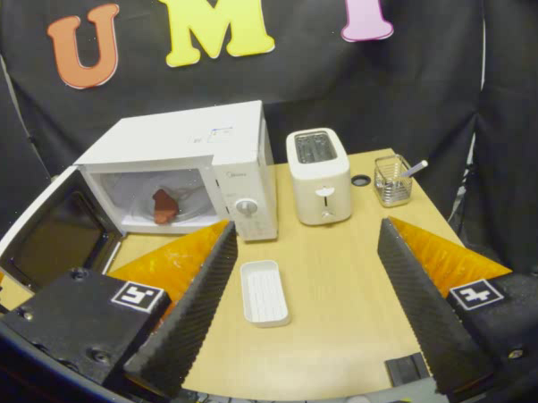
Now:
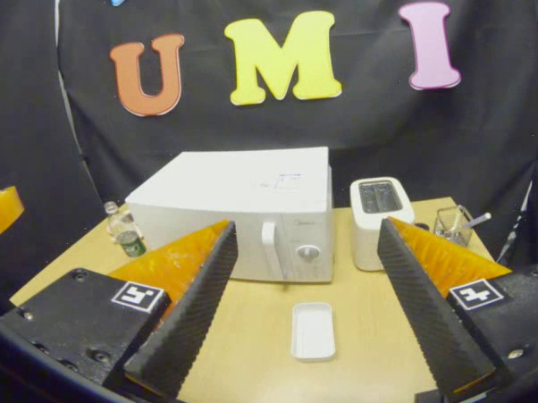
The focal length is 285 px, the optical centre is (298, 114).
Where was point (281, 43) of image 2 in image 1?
[213, 3]
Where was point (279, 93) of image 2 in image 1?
[213, 52]
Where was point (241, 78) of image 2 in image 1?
[175, 40]
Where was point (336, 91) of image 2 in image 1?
[269, 47]
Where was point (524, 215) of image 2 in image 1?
[470, 169]
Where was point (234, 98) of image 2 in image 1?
[169, 61]
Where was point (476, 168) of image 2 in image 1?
[415, 120]
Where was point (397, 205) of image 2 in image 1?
[332, 155]
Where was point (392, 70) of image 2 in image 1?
[325, 24]
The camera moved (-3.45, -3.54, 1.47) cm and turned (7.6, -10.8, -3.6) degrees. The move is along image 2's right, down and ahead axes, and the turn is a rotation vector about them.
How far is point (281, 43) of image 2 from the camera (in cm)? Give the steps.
Match in image 1: (213, 3)
Lens distortion: too large to triangulate
Depth ≈ 88.8 cm
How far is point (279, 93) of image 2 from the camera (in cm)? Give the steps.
Match in image 1: (213, 52)
Lens distortion: too large to triangulate
Depth ≈ 91.1 cm
